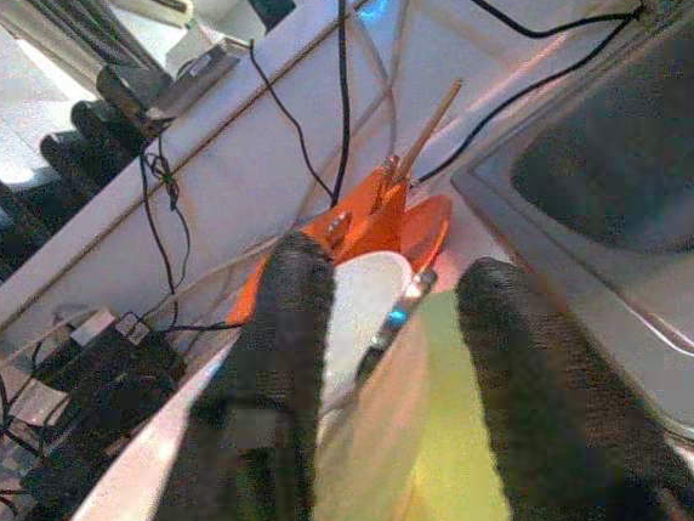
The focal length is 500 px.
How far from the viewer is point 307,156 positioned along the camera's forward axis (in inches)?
22.44

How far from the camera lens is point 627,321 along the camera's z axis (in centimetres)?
18.3

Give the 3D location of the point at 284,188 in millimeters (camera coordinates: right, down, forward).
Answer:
(-75, -85, 588)

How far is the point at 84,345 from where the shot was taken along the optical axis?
59.0 cm

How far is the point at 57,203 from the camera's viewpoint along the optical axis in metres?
0.686

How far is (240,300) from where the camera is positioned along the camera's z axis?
0.435 meters

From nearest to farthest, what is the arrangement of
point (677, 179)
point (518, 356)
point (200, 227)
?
point (518, 356), point (677, 179), point (200, 227)

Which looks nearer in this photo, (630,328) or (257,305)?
(257,305)

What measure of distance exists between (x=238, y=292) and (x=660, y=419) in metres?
0.542

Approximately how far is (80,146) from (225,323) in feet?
1.017

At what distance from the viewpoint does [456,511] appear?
0.546ft

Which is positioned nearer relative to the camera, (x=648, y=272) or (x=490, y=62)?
(x=648, y=272)

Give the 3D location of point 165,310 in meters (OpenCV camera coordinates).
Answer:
(-0.239, 0.066, 0.652)

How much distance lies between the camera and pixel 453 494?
0.173 m

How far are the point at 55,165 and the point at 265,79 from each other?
0.335 m

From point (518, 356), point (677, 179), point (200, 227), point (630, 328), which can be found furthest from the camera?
point (200, 227)

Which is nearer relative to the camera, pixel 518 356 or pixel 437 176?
pixel 518 356

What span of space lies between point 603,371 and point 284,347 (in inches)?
1.73

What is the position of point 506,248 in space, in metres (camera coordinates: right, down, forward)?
(0.102, -0.007, 0.313)

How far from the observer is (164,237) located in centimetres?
62.2

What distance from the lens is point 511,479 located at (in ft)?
0.232

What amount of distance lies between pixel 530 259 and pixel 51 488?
401 mm

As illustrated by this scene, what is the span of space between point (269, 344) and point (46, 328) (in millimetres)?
740
